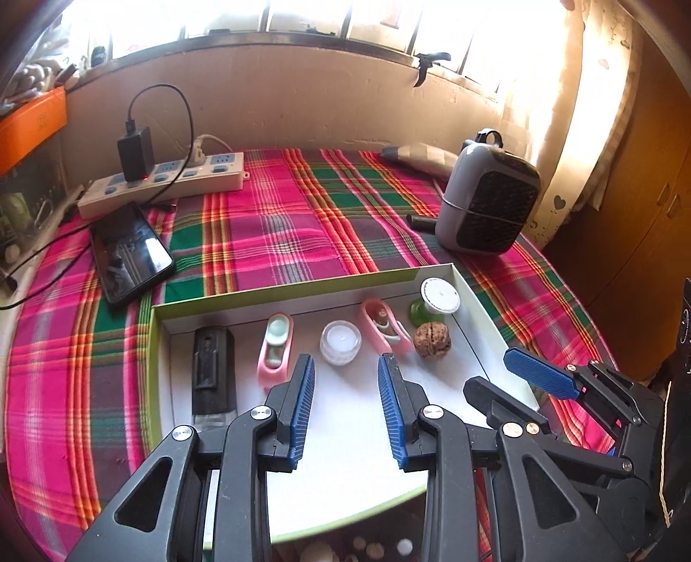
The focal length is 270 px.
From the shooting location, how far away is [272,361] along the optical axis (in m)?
0.153

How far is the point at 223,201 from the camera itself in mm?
279

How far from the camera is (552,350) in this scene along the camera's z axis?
0.749ft

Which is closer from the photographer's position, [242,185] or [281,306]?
[281,306]

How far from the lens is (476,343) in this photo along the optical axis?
0.205m

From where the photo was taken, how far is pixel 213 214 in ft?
0.853

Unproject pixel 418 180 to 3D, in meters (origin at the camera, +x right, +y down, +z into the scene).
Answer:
(0.128, -0.198, 0.422)

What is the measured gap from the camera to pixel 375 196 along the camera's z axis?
348 millimetres

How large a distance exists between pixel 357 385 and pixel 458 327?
0.359 feet

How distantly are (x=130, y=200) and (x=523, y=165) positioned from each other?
46.6 centimetres

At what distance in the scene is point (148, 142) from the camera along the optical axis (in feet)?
0.775

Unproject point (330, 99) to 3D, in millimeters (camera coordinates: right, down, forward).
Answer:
(-27, -351, 387)

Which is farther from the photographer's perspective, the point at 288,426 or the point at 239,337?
the point at 239,337

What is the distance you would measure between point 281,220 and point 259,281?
3.48 inches

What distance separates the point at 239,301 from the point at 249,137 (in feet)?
1.238

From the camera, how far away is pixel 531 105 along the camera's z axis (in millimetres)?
317

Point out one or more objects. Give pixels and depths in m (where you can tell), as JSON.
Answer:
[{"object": "grey fan heater", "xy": [488, 197], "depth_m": 0.233}, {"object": "walnut", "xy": [432, 340], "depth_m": 0.180}, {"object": "small clear jar", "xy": [340, 348]}, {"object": "green-based white cap", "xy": [436, 300], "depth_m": 0.194}, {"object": "phone", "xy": [130, 254], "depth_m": 0.193}, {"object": "power strip", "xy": [209, 183], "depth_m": 0.277}]

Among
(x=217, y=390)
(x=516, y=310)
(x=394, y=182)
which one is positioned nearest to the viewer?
(x=217, y=390)
